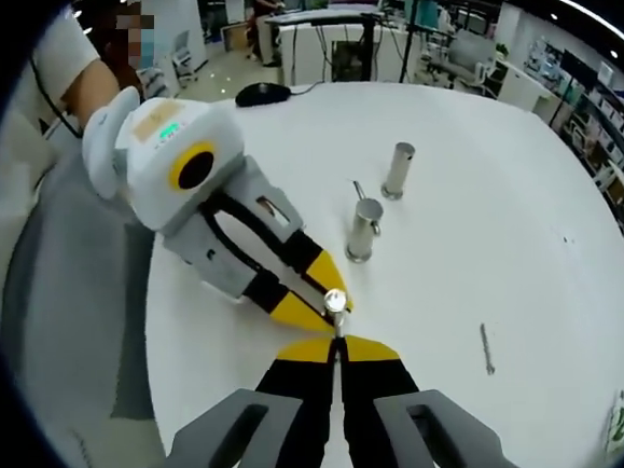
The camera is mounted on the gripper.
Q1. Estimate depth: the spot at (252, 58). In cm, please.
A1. Around 314.6 centimeters.

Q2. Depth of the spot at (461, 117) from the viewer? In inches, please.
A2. Around 14.4 inches.

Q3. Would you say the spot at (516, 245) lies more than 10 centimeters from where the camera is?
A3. Yes.

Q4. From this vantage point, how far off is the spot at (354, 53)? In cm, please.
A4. Around 172.2 centimeters.

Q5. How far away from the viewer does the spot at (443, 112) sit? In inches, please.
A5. Around 14.5 inches.

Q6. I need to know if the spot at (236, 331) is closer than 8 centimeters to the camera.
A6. No.

